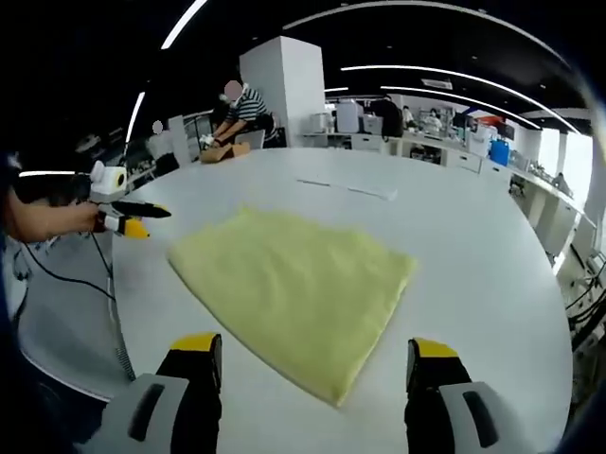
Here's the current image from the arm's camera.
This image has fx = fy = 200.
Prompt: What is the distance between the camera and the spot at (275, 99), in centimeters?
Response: The depth is 233.5 centimeters.

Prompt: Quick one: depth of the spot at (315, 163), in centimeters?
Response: Around 77.5 centimeters.

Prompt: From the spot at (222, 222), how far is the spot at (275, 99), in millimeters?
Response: ~2862 millimeters

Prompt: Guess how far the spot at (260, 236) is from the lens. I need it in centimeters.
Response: The depth is 33.6 centimeters.

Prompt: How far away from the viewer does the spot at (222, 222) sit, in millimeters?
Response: The camera is 397 millimeters from the spot at (222, 222).

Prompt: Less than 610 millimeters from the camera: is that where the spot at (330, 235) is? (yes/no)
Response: Yes.

